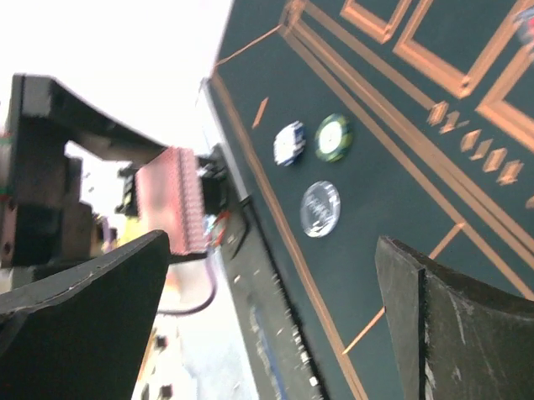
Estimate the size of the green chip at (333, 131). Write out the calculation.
True span: about 4.1 cm
Edges: (333, 114), (333, 160)
Span in the image = 160 - 114 = 46 px
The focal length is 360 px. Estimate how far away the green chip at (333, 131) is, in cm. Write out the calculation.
Depth = focal length * true span / span in the image = 360 * 4.1 / 46 = 32.1 cm
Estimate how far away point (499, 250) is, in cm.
19.3
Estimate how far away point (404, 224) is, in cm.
25.1
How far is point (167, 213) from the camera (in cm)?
22.4
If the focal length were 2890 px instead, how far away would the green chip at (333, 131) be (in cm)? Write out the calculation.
Depth = focal length * true span / span in the image = 2890 * 4.1 / 46 = 257.6 cm
